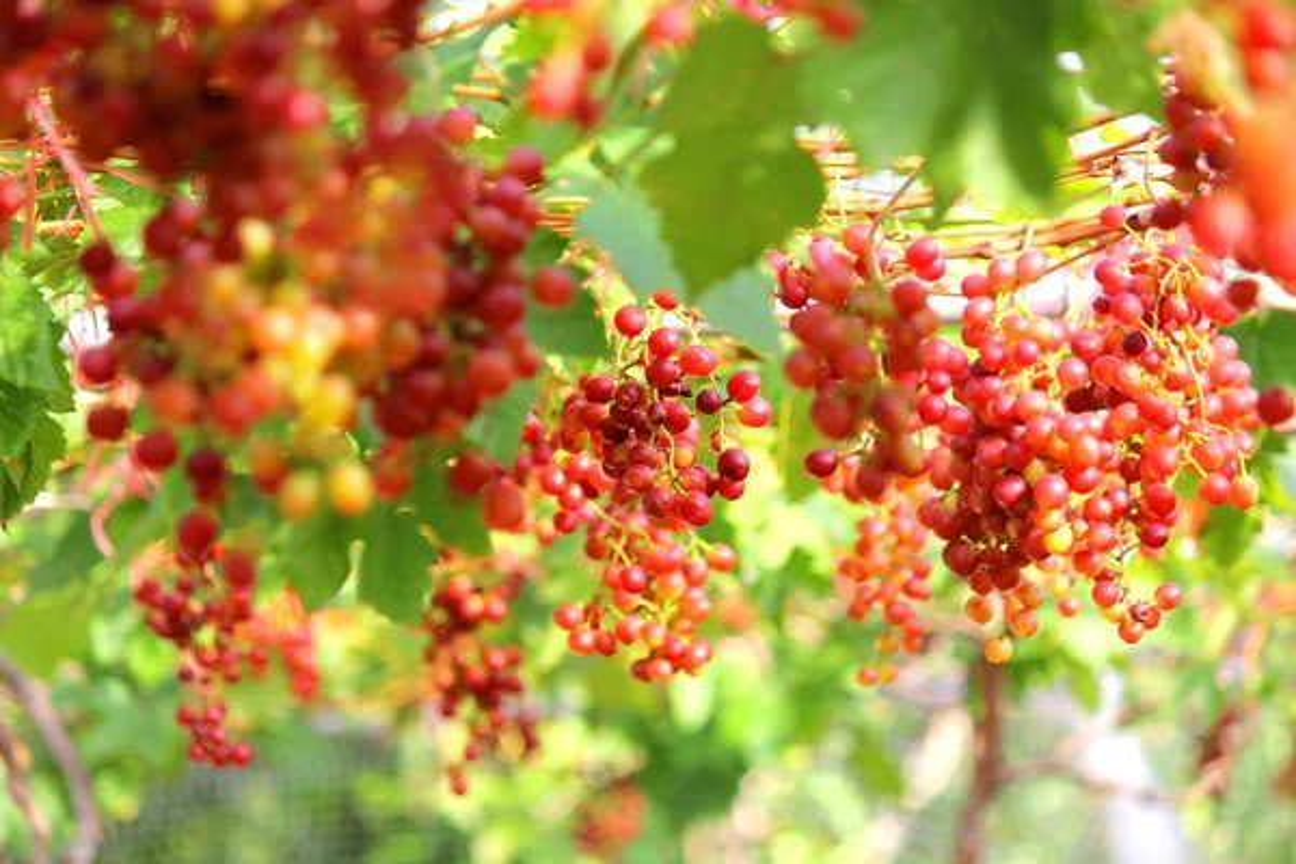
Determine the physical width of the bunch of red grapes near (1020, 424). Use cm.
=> 18.1 cm
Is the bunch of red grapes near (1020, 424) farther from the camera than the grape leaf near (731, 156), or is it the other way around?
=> the bunch of red grapes
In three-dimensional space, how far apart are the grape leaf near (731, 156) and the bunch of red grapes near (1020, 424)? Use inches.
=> 12.2 in
